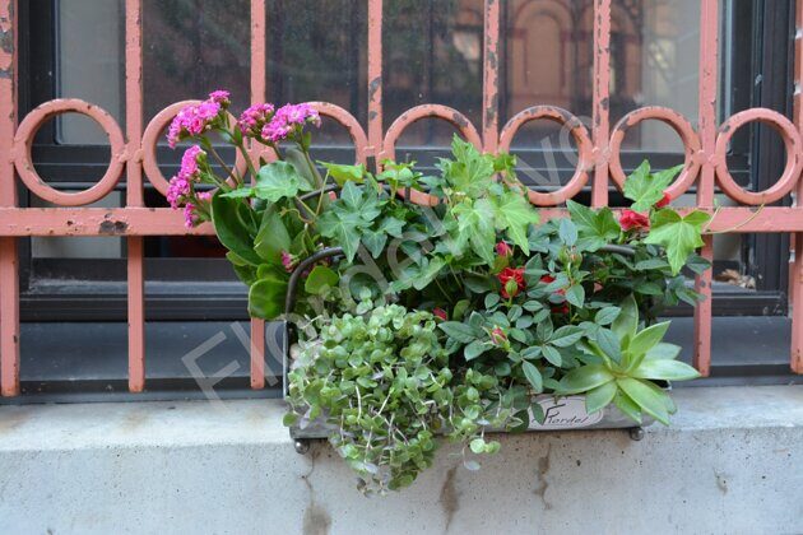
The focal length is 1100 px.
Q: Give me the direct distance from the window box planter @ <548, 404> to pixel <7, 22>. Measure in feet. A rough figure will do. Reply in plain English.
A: The direct distance between the window box planter @ <548, 404> and pixel <7, 22> works out to 3 feet.
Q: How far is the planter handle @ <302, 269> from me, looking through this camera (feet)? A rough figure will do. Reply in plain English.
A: The planter handle @ <302, 269> sits 4 feet from the camera.
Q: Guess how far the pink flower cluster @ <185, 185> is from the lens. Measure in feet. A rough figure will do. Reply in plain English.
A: From where the picture was taken, the pink flower cluster @ <185, 185> is about 4 feet away.
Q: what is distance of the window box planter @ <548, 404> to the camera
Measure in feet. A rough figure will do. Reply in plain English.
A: Looking through the camera, the window box planter @ <548, 404> is about 5 feet away.
